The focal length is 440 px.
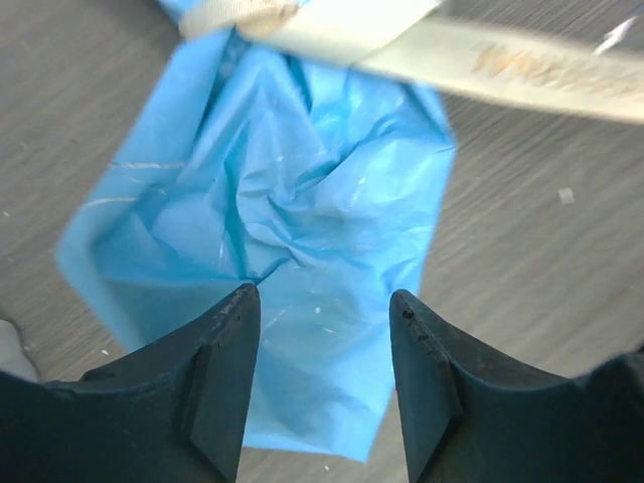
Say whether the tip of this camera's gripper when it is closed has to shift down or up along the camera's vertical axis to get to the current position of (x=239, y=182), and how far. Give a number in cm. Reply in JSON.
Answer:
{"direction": "up", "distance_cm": 4.0}

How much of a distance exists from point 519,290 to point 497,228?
36 millimetres

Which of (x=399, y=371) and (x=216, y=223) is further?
(x=216, y=223)

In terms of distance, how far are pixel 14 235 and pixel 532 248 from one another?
25.9 centimetres

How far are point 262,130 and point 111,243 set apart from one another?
6.6cm

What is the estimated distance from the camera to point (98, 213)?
0.122m

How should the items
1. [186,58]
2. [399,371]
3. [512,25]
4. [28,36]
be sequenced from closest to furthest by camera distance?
[399,371], [186,58], [28,36], [512,25]

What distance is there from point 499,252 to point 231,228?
14.5 centimetres

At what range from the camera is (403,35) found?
159 mm

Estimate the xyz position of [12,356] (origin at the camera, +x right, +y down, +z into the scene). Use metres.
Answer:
(-0.139, 0.052, 0.195)

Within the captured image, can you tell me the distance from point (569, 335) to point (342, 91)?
0.600 ft

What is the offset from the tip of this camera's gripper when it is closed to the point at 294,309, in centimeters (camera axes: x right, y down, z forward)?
(-1.1, 0.8, 2.5)

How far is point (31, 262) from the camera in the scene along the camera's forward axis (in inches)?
8.02

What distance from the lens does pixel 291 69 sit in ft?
0.537

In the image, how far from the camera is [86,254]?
0.396 feet

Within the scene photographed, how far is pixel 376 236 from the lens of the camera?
0.173 metres

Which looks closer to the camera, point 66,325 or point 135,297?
point 135,297

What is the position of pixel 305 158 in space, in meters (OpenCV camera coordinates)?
(-0.006, -0.031, 0.164)

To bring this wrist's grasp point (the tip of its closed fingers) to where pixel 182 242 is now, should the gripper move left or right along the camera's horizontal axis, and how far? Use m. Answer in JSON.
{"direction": "left", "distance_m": 0.050}

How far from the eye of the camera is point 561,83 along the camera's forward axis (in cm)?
17.1

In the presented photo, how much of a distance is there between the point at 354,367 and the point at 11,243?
168mm

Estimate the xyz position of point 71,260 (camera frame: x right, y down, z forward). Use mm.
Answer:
(-68, 5, 120)

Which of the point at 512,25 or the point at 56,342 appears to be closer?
the point at 56,342

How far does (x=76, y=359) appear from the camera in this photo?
20.7cm

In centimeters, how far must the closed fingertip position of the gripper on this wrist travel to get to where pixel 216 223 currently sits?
4.7

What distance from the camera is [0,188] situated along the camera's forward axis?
0.201 m

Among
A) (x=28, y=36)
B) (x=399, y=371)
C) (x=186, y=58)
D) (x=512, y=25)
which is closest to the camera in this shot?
(x=399, y=371)
